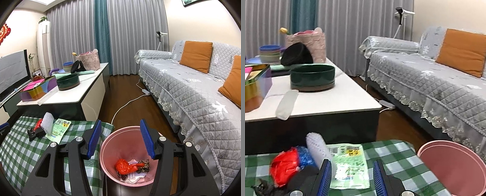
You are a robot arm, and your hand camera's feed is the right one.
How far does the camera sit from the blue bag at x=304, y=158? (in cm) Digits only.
30.5
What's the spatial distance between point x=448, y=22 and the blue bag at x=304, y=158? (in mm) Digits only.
2005
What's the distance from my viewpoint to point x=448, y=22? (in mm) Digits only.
1627
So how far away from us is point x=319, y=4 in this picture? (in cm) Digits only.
182.8
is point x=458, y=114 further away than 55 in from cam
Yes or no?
No
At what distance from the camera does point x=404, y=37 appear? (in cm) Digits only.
231.3
